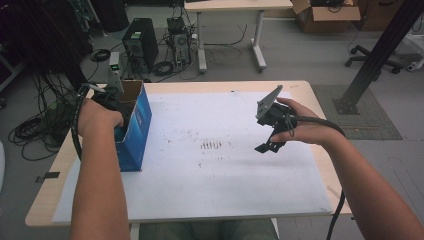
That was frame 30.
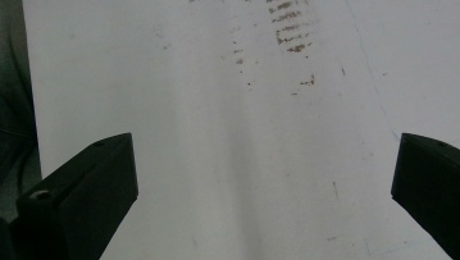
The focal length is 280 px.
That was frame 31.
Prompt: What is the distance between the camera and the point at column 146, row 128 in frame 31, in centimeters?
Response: 24.3 centimeters.

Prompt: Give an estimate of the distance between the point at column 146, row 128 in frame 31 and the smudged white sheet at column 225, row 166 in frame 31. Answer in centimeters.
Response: 7.5 centimeters.

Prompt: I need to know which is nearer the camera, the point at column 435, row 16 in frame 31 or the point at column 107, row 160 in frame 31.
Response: The point at column 107, row 160 in frame 31.

